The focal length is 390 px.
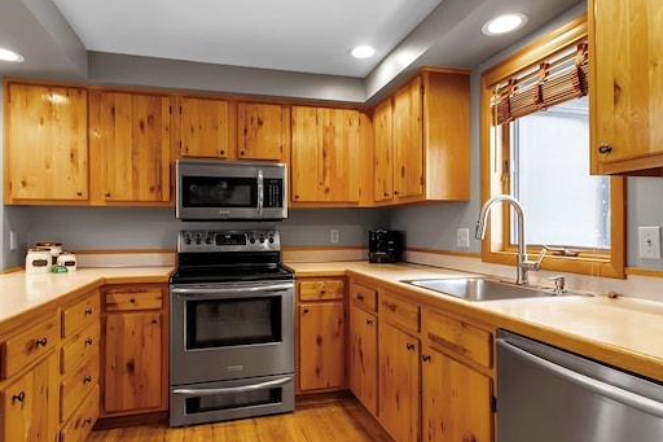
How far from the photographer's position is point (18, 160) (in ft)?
7.92

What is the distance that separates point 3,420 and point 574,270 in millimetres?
2190

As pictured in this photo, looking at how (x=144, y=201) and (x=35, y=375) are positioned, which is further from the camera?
(x=144, y=201)

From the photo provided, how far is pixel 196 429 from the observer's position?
2.27 metres

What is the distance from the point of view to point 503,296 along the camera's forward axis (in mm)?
1941

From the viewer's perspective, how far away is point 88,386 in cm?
202

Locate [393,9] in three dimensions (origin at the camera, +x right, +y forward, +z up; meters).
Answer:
(0.32, 2.12, 1.10)

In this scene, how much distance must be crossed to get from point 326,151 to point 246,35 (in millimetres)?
1027

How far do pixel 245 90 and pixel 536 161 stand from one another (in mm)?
1916

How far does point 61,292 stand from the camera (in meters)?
1.68

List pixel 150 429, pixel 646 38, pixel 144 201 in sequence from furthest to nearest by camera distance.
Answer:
pixel 144 201, pixel 150 429, pixel 646 38

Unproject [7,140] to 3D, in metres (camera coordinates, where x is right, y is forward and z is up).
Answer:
(-2.05, 2.40, 0.51)

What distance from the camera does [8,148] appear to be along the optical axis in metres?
2.40

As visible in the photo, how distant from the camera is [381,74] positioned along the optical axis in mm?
2738

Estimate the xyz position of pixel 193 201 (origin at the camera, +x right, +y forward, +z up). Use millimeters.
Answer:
(-961, 2676, 131)

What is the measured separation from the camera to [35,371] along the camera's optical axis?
1.41 m

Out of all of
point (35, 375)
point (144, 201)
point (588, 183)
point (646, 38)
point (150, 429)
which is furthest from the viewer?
point (144, 201)

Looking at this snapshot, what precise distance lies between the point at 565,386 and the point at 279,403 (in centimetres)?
188

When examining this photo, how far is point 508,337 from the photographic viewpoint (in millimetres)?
1264

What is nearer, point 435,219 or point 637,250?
point 637,250

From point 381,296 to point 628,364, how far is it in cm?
138

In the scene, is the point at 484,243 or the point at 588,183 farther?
the point at 484,243

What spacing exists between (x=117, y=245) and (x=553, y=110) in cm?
293
